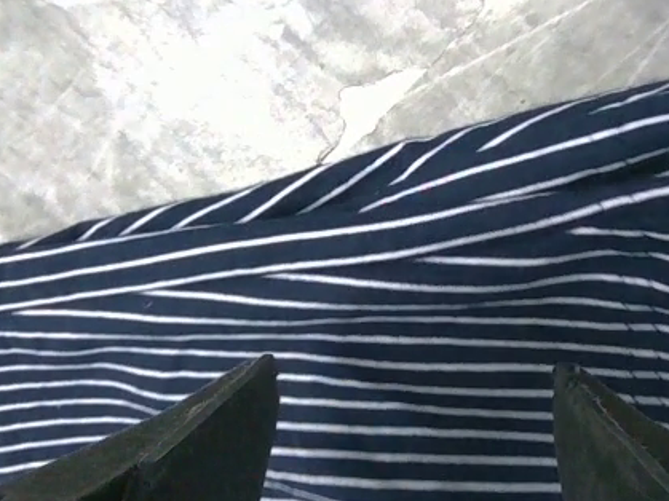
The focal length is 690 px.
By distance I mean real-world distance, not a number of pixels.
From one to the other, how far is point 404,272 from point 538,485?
0.062 meters

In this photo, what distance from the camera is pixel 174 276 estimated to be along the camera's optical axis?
18.3 cm

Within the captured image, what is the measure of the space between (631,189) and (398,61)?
5.7 cm

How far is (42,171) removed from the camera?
0.649 feet

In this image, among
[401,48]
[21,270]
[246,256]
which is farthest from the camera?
[21,270]

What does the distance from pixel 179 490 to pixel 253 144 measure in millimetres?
95

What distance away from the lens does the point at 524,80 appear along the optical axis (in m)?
0.142

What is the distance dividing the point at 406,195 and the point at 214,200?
0.165 ft

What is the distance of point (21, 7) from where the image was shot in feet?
0.604

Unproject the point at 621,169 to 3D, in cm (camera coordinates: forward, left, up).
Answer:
(13.6, -5.9, 1.7)

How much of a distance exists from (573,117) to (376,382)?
0.078 m

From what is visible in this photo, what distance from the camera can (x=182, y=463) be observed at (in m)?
0.098

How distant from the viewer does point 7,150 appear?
0.200 meters

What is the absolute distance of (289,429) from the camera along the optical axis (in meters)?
0.179

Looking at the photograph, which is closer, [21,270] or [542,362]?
[542,362]

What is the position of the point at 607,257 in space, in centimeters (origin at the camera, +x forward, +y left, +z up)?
(14.2, -5.8, -0.1)

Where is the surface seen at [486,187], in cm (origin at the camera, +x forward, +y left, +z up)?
(14.8, -3.3, 1.4)

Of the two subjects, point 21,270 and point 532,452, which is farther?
point 21,270

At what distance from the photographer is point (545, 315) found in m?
0.151

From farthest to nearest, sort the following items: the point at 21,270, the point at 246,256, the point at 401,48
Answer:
1. the point at 21,270
2. the point at 246,256
3. the point at 401,48

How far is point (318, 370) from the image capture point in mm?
175

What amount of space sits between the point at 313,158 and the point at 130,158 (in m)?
0.051
